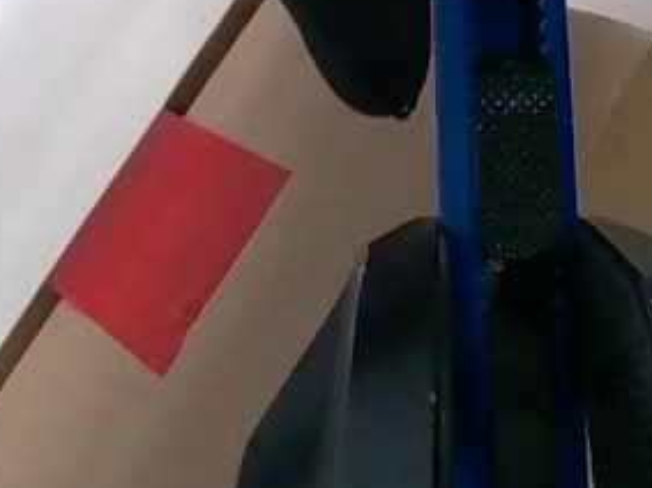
Need the closer of the spot at (528, 150) and the spot at (100, 288) to the camera.
A) the spot at (528, 150) B) the spot at (100, 288)
-> A
Need the closer of the blue cutter at (503, 77) and the spot at (91, 328) to the camera.
A) the blue cutter at (503, 77) B) the spot at (91, 328)
-> A
Need the closer of the spot at (14, 479) and the spot at (560, 130) to the camera.
A) the spot at (14, 479) B) the spot at (560, 130)
-> B
Need the closer of the spot at (261, 215) and the spot at (413, 394) to the camera.
A) the spot at (261, 215) B) the spot at (413, 394)
-> B
Tell me the distance between the spot at (528, 150) and the blue cutter at (503, 77).
-> 0.4 inches
Checking: how far is the spot at (560, 130) from the spot at (261, 215)?
A) 2.2 inches B) 3.4 inches
-> B
